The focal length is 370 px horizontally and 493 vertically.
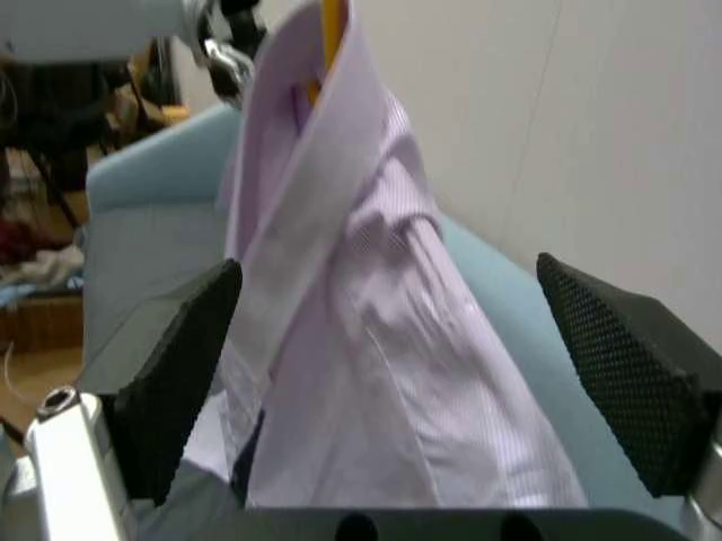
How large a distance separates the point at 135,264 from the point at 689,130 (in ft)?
4.489

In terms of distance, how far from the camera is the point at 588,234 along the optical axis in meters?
0.599

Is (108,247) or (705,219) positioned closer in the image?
(705,219)

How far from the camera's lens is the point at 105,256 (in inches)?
47.38

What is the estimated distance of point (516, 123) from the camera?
2.209 ft

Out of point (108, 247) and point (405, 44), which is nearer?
point (405, 44)

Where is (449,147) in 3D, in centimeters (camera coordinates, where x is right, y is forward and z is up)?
(20.5, 81.7, 21.2)

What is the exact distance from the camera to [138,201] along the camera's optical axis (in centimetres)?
148.5

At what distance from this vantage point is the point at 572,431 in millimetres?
556

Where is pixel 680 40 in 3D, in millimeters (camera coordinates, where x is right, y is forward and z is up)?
(415, 466, 225)

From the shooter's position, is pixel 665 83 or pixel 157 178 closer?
pixel 665 83

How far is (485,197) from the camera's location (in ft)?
2.479

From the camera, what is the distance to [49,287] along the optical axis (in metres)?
1.356

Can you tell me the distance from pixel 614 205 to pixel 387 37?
0.615 m

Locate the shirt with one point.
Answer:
[361,339]

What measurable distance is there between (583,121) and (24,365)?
1.796 m

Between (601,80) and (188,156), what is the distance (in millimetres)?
1449

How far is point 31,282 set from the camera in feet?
4.421
